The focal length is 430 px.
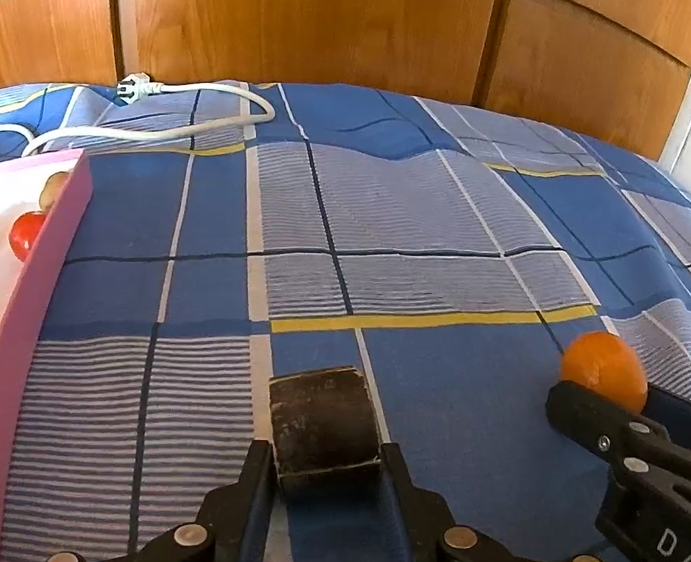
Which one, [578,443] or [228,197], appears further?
[228,197]

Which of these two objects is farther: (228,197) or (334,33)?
(334,33)

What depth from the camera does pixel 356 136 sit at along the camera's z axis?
308 mm

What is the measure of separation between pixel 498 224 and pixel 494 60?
0.985 ft

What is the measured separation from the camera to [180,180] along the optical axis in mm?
238

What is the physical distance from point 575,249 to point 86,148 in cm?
32.5

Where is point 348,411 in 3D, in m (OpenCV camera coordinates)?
(0.001, 0.033, 0.104)

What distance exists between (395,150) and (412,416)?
0.212m

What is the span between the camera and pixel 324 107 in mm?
345

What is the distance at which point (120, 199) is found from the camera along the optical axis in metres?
0.219

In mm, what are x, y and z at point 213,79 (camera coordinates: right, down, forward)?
(-129, -208, 387)

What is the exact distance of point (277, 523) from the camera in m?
0.103

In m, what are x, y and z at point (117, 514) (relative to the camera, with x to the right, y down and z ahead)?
(-0.065, 0.065, 0.096)

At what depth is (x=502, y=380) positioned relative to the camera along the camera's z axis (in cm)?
15.7

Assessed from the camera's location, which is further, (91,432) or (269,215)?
(269,215)

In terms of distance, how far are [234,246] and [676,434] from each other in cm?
20.9

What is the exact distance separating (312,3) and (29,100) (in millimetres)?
294

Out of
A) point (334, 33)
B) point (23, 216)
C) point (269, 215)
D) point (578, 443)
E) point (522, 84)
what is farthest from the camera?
point (522, 84)

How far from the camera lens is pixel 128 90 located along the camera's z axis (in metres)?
0.354

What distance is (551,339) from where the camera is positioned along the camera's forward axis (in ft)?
0.586

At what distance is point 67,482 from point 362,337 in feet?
0.388

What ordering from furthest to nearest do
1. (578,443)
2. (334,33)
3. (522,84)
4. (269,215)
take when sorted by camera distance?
(522,84) → (334,33) → (269,215) → (578,443)

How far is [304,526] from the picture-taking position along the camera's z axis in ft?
0.341
